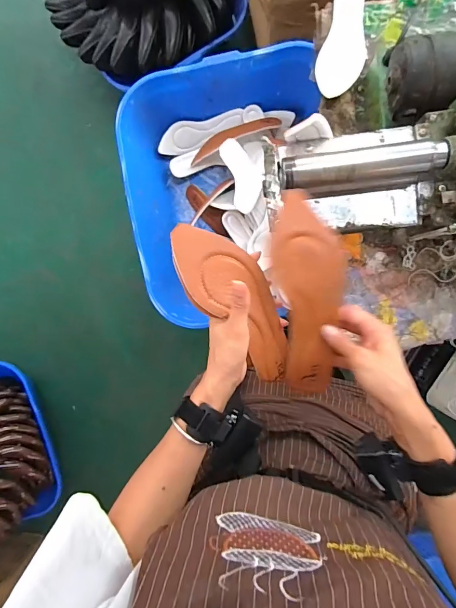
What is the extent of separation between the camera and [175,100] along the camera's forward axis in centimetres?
84.6

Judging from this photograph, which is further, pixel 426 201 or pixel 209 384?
pixel 426 201

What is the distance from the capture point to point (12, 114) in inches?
53.08

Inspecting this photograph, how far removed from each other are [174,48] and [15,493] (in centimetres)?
150.3

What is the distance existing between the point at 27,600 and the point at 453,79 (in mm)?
681

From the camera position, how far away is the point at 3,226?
4.801 feet

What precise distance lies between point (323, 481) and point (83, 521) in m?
0.256

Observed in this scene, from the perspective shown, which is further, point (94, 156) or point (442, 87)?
point (94, 156)

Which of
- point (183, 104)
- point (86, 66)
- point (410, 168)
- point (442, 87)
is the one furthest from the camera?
point (86, 66)

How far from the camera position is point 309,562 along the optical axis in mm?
260

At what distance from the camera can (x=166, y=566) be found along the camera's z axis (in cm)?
25.5

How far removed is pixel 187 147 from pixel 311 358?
28.18 inches

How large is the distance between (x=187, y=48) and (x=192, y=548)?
1.340 meters

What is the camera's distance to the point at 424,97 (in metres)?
0.480

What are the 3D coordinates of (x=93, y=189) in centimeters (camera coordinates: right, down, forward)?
(-53.2, -45.2, 142.4)

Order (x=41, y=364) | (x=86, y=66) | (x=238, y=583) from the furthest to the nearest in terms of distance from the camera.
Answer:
(x=41, y=364) > (x=86, y=66) > (x=238, y=583)

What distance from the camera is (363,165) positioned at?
15.84 inches

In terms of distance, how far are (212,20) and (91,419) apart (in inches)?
57.78

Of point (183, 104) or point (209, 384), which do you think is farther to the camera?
point (183, 104)

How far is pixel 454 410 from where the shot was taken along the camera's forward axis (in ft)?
3.342

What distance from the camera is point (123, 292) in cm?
148.4

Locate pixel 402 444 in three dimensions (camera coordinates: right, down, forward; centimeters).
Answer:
(17.5, 14.1, 36.1)

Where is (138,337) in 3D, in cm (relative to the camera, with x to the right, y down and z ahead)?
(-38.2, 14.3, 153.7)
